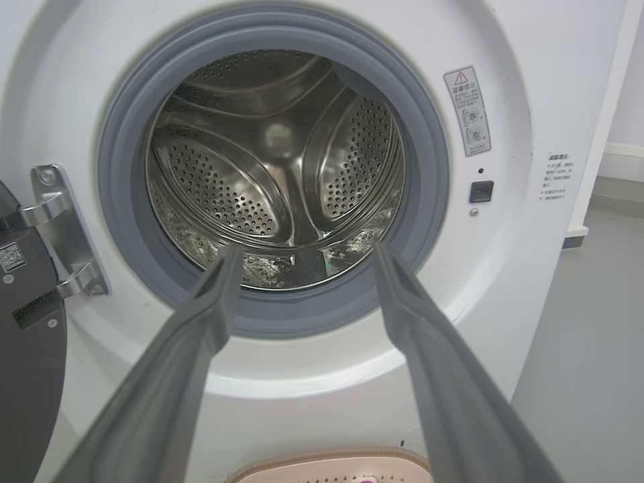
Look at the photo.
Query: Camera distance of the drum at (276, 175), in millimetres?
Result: 727 millimetres
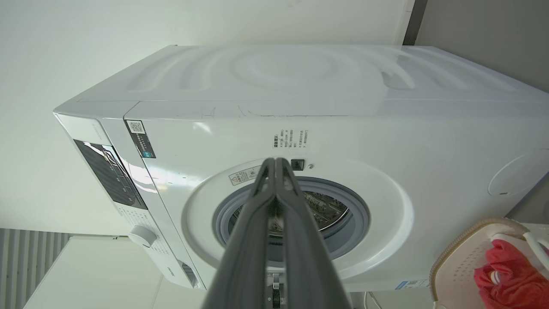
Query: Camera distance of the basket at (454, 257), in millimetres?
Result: 441 millimetres
